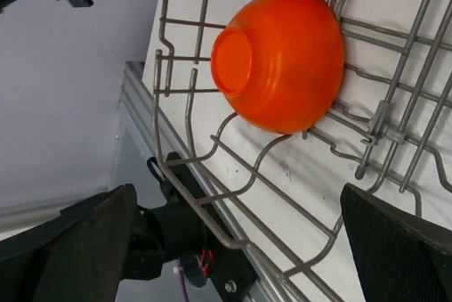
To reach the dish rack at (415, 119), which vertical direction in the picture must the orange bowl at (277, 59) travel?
Down

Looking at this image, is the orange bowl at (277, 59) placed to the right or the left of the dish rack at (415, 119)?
Left

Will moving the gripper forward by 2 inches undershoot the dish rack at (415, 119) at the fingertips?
Yes

